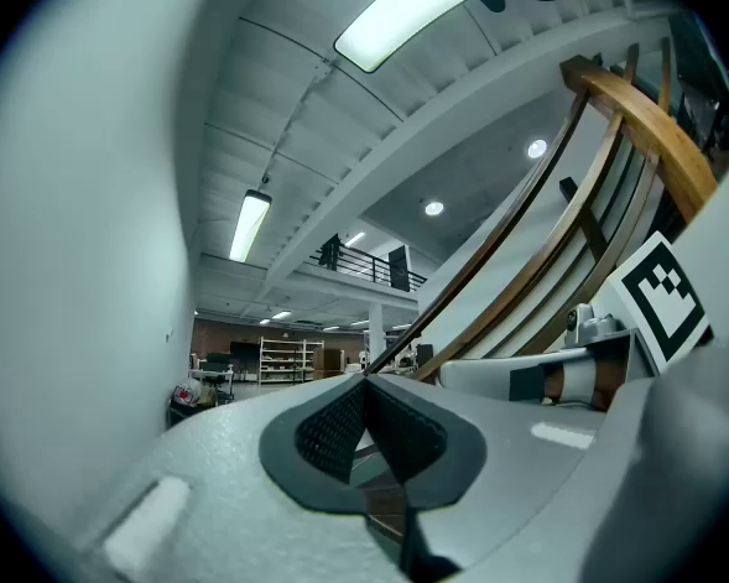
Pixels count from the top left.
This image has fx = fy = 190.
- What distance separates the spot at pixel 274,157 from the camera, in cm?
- Roughly 104 cm from the viewpoint.
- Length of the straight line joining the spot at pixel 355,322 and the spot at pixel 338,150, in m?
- The distance is about 3.71 m.
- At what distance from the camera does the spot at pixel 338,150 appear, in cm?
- The camera is 104 cm from the spot at pixel 338,150.
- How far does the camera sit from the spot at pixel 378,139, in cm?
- I'd estimate 97 cm.
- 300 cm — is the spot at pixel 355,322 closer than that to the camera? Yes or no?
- No
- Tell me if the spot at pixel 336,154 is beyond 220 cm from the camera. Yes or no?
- No
